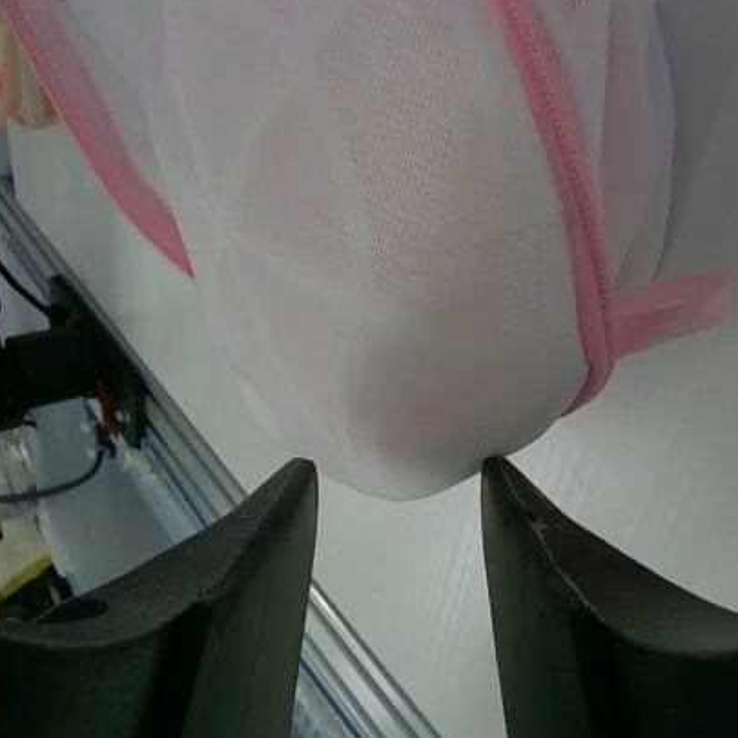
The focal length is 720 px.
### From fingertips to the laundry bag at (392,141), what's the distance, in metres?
0.068 m.

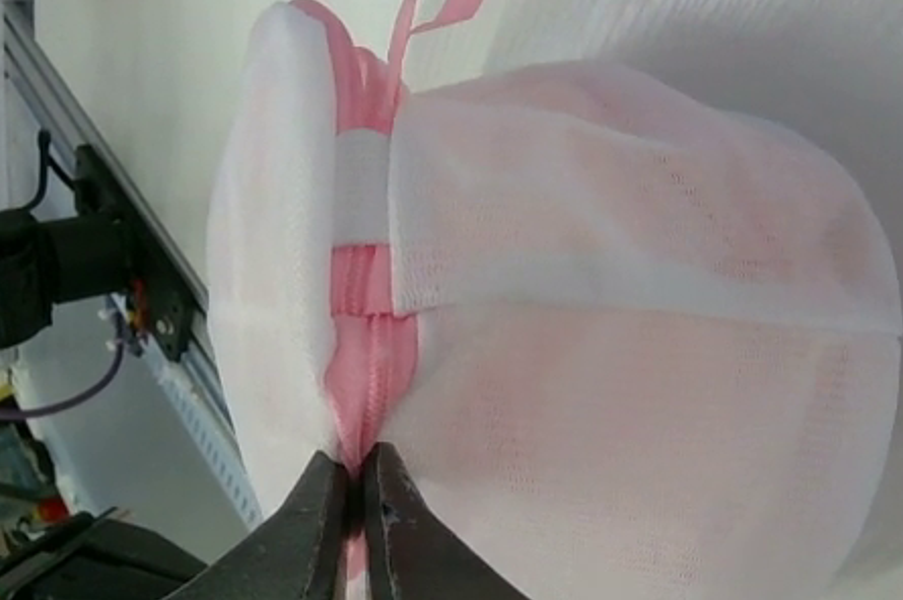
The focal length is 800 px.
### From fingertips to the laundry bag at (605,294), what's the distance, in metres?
0.055 m.

